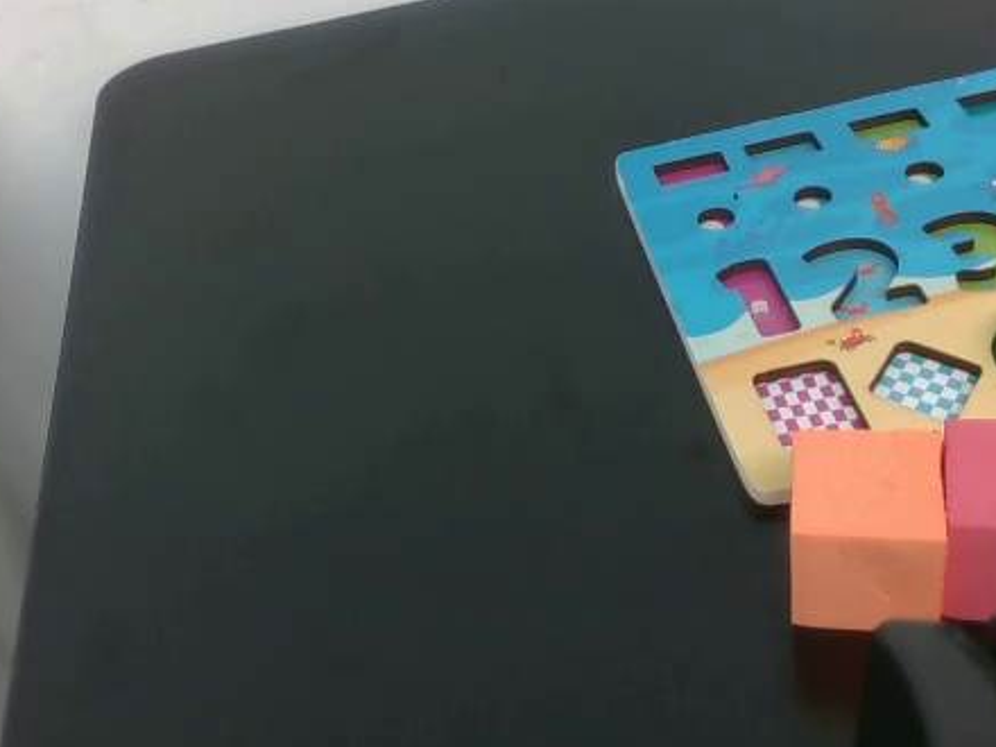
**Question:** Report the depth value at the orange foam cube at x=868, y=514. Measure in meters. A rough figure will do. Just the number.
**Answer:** 0.31

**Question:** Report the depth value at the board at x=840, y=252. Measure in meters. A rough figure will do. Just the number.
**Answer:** 0.43

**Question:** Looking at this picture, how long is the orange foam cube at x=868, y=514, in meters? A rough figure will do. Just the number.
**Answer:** 0.05

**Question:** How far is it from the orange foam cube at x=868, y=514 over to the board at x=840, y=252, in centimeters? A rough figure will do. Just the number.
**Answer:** 14

